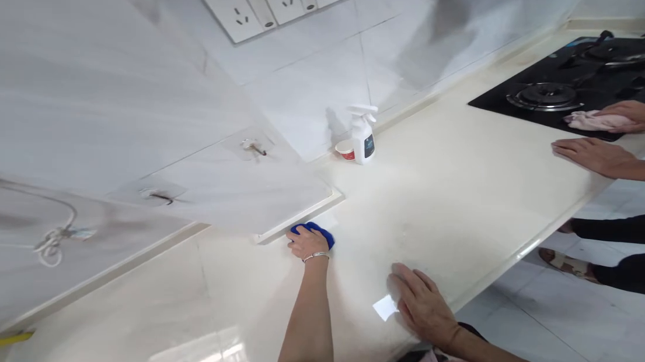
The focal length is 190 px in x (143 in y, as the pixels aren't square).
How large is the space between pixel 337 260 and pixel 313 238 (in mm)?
101

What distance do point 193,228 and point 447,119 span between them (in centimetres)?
97.9

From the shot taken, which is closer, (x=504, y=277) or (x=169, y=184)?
(x=169, y=184)

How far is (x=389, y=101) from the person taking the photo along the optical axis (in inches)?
24.38

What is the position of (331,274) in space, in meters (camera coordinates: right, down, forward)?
(0.025, 0.303, 0.487)

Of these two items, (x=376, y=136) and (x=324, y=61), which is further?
(x=376, y=136)

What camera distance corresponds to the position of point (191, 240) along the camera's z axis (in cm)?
68.2

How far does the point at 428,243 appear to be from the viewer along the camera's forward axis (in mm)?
451

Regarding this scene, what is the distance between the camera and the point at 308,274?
410mm

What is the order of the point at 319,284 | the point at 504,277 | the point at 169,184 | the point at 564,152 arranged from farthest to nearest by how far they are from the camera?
the point at 504,277
the point at 564,152
the point at 319,284
the point at 169,184

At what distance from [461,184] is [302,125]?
1.632 feet

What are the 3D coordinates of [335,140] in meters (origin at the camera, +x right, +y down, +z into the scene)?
(0.045, -0.184, 0.638)

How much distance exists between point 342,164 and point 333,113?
229 mm

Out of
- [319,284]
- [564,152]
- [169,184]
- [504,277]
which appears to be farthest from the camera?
[504,277]

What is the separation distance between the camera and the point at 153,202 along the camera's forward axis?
1.008 feet

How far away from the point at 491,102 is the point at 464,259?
72.4 cm

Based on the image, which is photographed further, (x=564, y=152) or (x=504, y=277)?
(x=504, y=277)

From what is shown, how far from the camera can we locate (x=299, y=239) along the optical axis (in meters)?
0.494

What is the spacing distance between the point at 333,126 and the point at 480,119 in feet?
1.742

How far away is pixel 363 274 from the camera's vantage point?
45.9cm

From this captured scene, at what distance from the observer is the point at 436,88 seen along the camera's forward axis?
2.184ft

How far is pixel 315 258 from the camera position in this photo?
44.0 centimetres

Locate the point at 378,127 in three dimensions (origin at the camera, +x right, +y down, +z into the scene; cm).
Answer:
(21.0, -26.5, 68.2)
